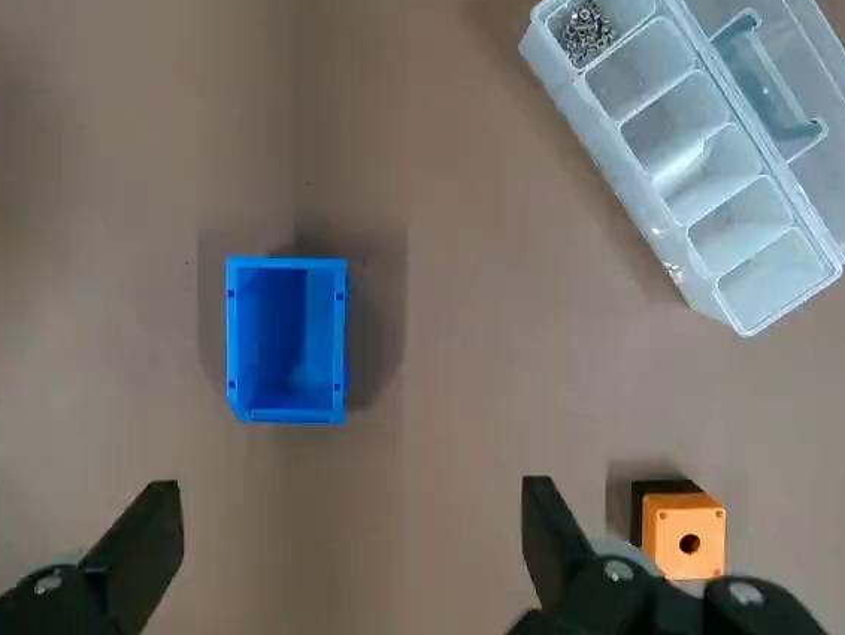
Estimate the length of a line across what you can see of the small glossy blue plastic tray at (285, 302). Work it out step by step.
Real span ≈ 11.2 cm
Opposite edges: (227, 340), (345, 340)
Apparent span = 345 - 227 = 118 px
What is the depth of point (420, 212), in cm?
60.9
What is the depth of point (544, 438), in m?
0.636
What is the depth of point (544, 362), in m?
0.626
